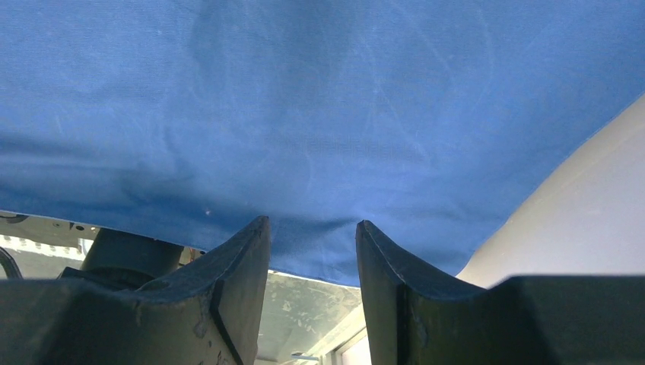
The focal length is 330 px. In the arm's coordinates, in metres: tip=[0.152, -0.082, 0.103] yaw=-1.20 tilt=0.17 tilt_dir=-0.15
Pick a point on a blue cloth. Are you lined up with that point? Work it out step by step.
Blue cloth: at (202, 114)
Where the gripper would land: (301, 120)
Error right in the image ≈ -0.062 m
Error up in the image ≈ 0.008 m
Image right, in the arm's axes = (cos(yaw), sin(yaw)) = (cos(-1.20), sin(-1.20)) = (0.362, -0.932)
Image up, in the arm's axes = (-sin(yaw), cos(yaw)) = (0.932, 0.362)
Move = error right × image right + error up × image up = -0.062 × (0.362, -0.932) + 0.008 × (0.932, 0.362) = (-0.015, 0.061) m
Target = tip + move = (0.152, -0.082) + (-0.015, 0.061) = (0.137, -0.021) m
Distance to move = √((-0.015)² + 0.061²) = 0.063 m
Lined up (within 0.02 m)? 0.063 ≥ 0.02, so no
